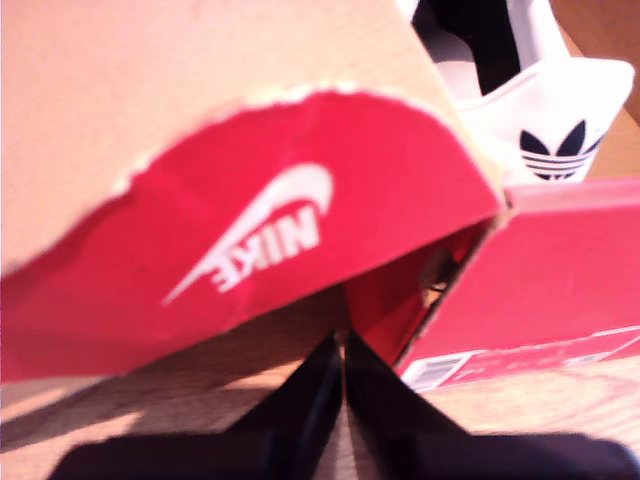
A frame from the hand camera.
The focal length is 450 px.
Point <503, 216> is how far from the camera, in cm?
about 7.3 cm

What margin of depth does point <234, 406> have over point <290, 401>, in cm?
about 7.0 cm

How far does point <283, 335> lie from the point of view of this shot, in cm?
about 17.8 cm

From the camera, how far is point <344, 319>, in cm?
about 18.5 cm

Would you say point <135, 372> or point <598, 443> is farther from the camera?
point <135, 372>

